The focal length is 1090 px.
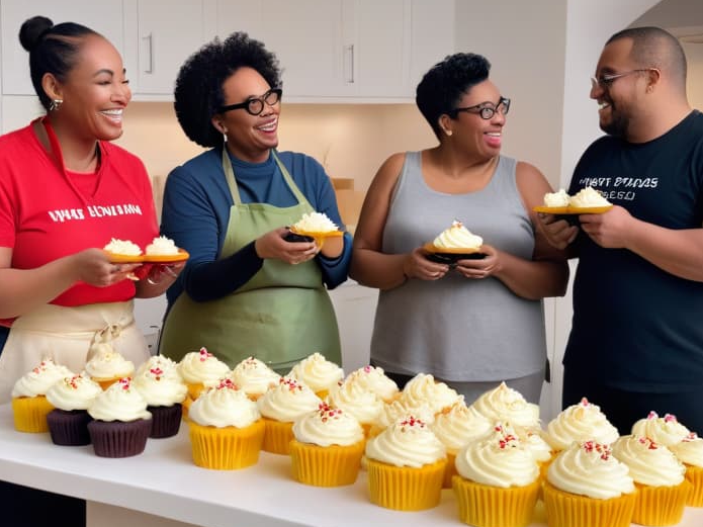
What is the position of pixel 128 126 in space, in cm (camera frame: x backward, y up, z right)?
(-433, 54, -88)

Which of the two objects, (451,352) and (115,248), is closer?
(115,248)

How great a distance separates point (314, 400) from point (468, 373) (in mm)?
674

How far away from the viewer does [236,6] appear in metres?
4.27

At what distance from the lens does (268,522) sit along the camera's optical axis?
4.92 ft

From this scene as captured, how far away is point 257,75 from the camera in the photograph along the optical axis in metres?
2.45

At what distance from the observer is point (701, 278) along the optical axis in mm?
2127

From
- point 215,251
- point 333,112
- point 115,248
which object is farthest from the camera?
point 333,112

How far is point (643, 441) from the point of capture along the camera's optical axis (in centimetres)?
152

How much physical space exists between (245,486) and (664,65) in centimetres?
125

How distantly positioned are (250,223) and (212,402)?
78 cm

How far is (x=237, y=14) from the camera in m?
4.27

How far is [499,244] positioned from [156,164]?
2321 millimetres

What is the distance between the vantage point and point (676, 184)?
219 cm

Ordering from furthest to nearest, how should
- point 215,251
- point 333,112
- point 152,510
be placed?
point 333,112 → point 215,251 → point 152,510

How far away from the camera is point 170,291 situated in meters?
2.63

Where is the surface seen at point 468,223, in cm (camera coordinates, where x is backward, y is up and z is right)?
(-247, 9, 27)

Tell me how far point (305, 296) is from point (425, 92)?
0.54 metres

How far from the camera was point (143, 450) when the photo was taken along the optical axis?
181cm

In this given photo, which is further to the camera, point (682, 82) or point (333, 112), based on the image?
point (333, 112)

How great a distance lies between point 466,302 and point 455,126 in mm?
401

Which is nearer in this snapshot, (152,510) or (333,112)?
(152,510)

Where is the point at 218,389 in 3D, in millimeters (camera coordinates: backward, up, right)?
(-1768, -204, -213)
